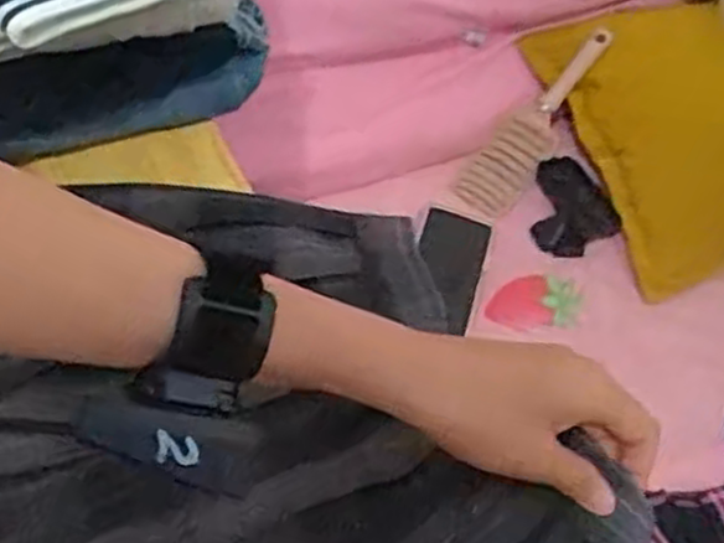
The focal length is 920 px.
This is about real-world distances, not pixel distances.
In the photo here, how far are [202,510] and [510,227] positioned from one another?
0.63 meters

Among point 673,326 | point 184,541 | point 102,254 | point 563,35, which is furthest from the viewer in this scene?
point 563,35

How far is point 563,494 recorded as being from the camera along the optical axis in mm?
409

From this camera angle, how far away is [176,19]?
557 millimetres

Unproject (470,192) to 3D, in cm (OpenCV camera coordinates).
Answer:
(11.8, -8.6, 102.0)

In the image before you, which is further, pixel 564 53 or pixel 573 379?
pixel 564 53

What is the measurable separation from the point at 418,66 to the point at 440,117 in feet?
0.20

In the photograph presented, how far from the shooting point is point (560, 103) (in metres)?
1.04

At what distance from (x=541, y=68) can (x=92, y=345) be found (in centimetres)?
80.3

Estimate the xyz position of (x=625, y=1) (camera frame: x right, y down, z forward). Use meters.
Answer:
(0.297, -0.304, 1.068)

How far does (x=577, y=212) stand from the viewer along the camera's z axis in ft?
3.33

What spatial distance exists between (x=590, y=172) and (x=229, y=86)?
1.682 feet

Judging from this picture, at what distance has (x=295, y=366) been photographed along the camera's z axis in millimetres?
358

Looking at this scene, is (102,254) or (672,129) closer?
(102,254)

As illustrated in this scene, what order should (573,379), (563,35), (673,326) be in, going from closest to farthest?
1. (573,379)
2. (673,326)
3. (563,35)

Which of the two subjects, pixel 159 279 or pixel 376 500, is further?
pixel 376 500

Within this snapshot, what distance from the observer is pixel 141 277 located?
1.057ft

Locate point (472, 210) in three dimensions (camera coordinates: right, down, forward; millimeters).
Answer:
(119, -66, 1006)

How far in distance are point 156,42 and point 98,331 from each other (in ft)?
1.04

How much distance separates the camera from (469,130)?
3.350 feet

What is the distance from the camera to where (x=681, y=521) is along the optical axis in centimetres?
74.9

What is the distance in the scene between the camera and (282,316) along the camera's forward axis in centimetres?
35.0

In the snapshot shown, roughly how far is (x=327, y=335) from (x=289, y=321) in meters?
0.02
